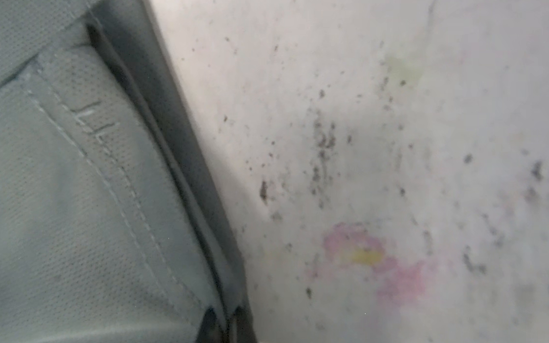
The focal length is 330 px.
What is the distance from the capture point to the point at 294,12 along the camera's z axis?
0.277 ft

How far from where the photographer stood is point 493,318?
0.320 ft

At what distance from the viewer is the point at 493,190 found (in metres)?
0.09

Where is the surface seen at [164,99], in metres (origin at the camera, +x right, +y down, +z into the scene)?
(-0.031, -0.019, 0.088)

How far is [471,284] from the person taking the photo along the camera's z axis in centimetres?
9.6

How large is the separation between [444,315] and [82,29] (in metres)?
0.12

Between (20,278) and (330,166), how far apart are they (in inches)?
3.99

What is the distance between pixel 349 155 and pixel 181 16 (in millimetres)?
58

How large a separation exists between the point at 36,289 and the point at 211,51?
8.9 cm

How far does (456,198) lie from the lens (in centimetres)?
9.2

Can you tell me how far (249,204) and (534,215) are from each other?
0.07 meters

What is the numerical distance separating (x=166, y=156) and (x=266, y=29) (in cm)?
4.3

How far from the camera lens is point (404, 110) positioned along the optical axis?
0.289ft

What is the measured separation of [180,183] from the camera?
0.301 ft

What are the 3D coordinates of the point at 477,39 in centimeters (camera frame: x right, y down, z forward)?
(4.7, -3.0, 8.4)

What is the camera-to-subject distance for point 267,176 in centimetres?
9.4

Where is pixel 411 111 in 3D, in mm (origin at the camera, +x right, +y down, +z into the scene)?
(33, -15, 88)

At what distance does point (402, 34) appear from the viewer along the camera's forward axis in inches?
3.33
